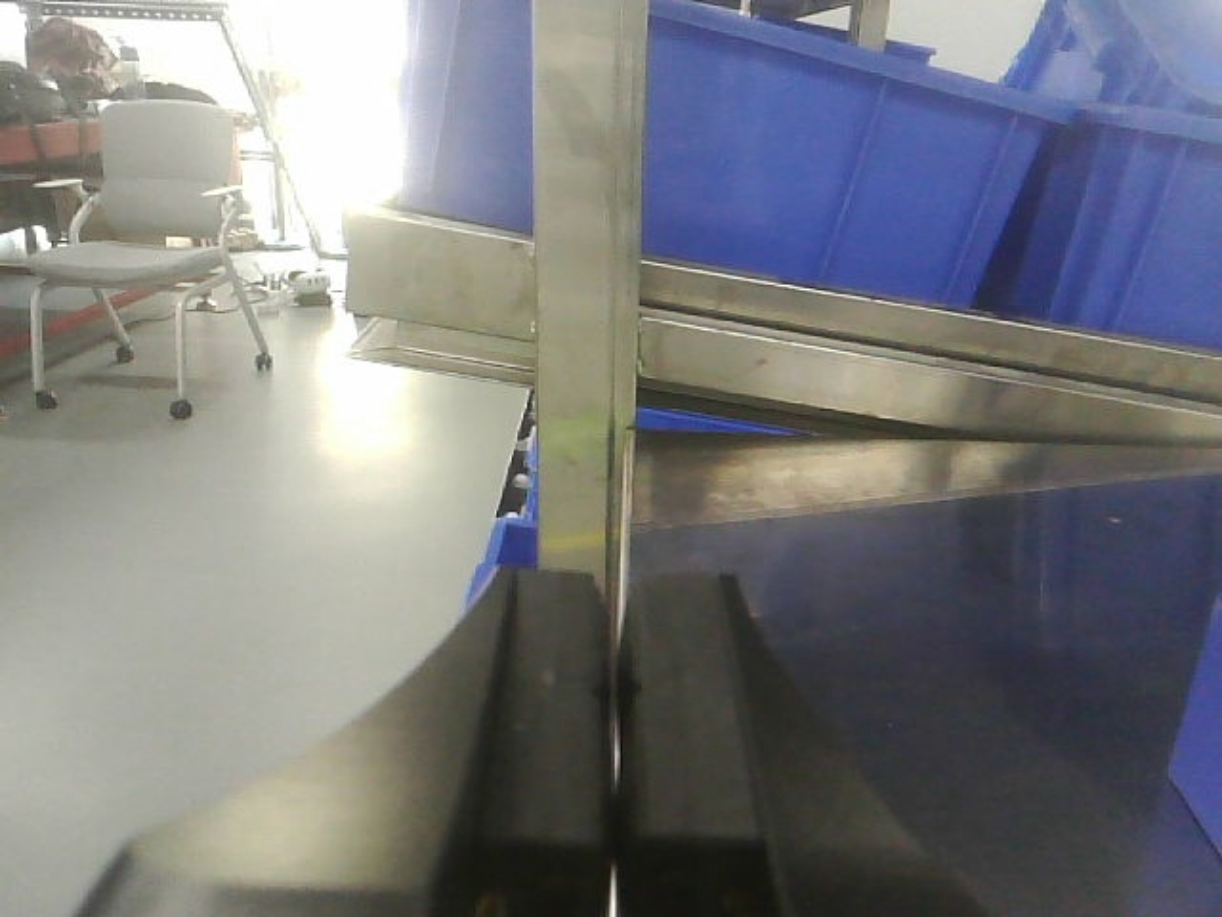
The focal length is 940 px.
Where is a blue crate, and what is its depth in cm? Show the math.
Location: (1121, 249)
Edges: (1103, 330), (1140, 109)
Span in pixels = sqrt((1140 - 1103)**2 + (330 - 109)**2) = 224 px
Real span ~ 14.8 cm
Distance = focal length * real span / span in pixels = 940 * 14.8 / 224 = 62.1 cm
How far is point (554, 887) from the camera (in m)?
0.074
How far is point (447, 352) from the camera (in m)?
0.646
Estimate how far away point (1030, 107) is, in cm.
66.3
